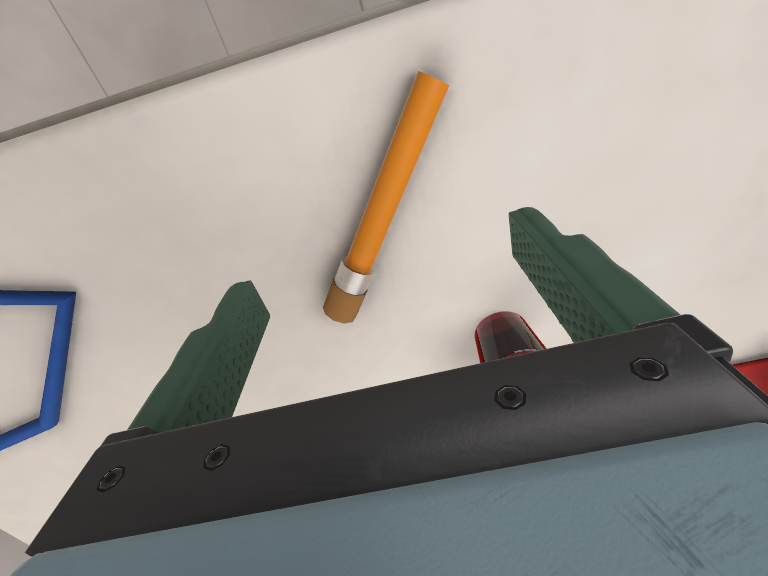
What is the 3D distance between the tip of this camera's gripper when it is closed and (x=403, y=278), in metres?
0.14

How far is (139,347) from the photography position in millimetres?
326

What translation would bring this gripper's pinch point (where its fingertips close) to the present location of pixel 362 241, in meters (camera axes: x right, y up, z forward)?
(-0.014, 0.024, 0.102)

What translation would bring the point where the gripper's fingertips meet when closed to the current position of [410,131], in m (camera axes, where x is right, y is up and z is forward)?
(0.017, 0.084, 0.065)

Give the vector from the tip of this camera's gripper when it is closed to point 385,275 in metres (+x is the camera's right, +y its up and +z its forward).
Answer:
(0.003, 0.001, 0.141)

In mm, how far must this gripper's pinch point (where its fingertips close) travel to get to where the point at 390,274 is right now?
141

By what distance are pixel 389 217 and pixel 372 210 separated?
0.041 ft

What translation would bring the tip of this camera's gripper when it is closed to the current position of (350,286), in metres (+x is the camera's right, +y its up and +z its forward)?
(-0.023, -0.007, 0.116)

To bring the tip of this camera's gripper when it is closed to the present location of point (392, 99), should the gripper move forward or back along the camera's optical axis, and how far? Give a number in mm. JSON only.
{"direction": "forward", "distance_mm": 74}

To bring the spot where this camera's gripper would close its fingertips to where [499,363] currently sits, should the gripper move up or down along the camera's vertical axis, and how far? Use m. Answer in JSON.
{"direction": "down", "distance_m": 0.022}

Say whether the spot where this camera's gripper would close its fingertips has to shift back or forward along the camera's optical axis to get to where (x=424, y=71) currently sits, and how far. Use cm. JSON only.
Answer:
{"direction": "forward", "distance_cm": 6.6}

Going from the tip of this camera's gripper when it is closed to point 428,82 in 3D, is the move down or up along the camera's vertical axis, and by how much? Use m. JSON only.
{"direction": "up", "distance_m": 0.106}

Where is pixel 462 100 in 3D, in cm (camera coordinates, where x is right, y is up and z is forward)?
(4.9, 11.6, 22.8)

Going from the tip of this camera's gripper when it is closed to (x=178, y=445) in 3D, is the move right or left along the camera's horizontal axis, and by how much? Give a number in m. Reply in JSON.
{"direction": "left", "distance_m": 0.037}

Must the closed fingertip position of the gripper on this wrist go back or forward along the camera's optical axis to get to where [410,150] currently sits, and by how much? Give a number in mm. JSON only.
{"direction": "forward", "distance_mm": 71}

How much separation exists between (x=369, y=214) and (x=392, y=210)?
16 mm

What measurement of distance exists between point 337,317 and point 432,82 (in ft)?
0.55

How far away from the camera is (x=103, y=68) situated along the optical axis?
855 mm

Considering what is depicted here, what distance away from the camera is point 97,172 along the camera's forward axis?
24.5 cm

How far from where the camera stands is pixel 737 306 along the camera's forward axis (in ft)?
1.05
